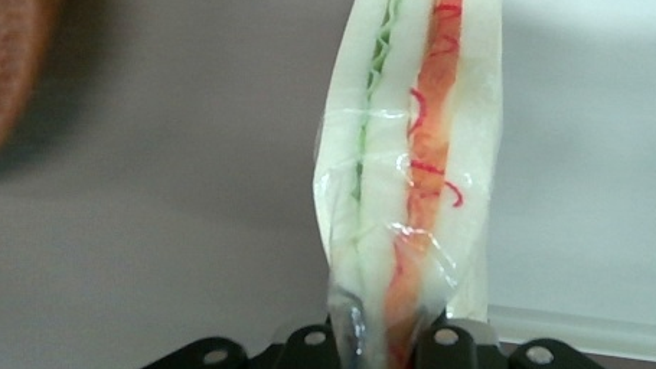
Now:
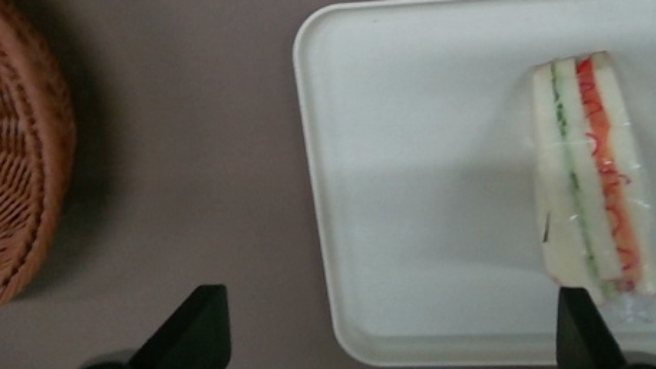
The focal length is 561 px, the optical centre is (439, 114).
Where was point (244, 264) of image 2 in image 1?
[255, 184]
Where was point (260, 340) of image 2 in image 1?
[258, 276]
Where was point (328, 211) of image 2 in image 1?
hidden
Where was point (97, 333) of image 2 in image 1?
[59, 240]
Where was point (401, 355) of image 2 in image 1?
hidden
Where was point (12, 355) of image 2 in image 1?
out of view
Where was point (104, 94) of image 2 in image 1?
out of view
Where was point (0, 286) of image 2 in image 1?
out of view
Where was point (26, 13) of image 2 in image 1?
out of view
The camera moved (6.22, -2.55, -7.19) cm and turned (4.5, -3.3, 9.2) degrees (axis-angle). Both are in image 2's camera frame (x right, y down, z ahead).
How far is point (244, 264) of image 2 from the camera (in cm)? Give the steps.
In image 1: (255, 184)
Lens distortion: small
Without the rotation = (255, 184) rotated by (-4.5, 3.3, -9.2) degrees = (305, 254)
Shift in x = 305 − 244 = 61 px
Pixels from centre = 305 − 439 = -134 px
Depth = (focal length × move right − pixels from centre × move ahead) / shift = (561 × 6.22 − (-134) × (-7.19)) / 61 = (3489.42 − 963.46) / 61 = 2525.96 / 61 = 41.4 cm
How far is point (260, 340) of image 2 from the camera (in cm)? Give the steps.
In image 1: (258, 276)
Lens distortion: small
Without the rotation = (258, 276) rotated by (-4.5, 3.3, -9.2) degrees = (320, 347)
Shift in x = 320 − 260 = 60 px
Pixels from centre = 320 − 439 = -119 px
Depth = (focal length × move right − pixels from centre × move ahead) / shift = (561 × 6.22 − (-119) × (-7.19)) / 60 = (3489.42 − 855.61) / 60 = 2633.81 / 60 = 43.9 cm
